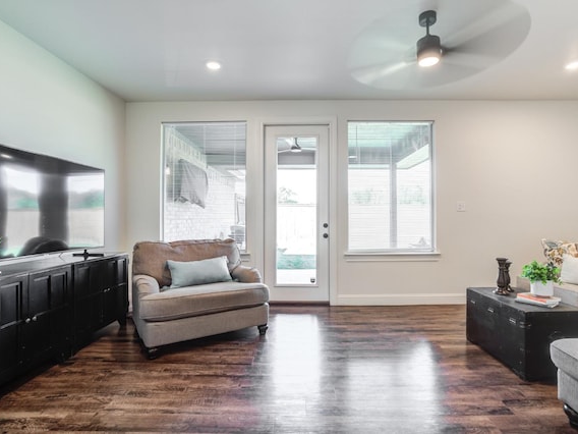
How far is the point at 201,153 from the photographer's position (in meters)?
3.78

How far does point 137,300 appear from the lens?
2.42 m

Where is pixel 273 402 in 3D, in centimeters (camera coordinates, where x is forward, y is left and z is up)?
(167, 8, -104)

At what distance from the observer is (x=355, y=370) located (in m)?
1.99

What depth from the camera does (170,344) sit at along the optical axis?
248 centimetres

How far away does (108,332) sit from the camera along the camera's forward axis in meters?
2.82

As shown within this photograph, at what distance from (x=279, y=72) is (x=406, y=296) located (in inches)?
113

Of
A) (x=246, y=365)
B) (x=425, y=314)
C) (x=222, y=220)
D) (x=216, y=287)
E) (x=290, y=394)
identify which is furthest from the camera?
(x=222, y=220)

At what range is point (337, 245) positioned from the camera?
11.7ft

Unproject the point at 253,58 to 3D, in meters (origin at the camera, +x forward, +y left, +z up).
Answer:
(2.67, 0.31, 1.41)

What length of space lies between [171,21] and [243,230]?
86.6 inches

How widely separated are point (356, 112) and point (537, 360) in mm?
2898

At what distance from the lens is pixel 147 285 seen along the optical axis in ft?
8.05

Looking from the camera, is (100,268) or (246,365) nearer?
(246,365)

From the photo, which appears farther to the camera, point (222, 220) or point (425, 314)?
point (222, 220)

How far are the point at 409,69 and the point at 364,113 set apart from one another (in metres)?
0.85

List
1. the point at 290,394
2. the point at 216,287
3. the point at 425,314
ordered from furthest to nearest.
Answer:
the point at 425,314 → the point at 216,287 → the point at 290,394

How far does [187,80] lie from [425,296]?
359 centimetres

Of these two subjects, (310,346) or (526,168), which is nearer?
(310,346)

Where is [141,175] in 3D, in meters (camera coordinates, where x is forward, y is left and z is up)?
(3.71, 1.77, 0.50)

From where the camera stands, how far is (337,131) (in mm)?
3598

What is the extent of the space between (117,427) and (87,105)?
9.56 feet

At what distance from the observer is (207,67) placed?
9.35 ft
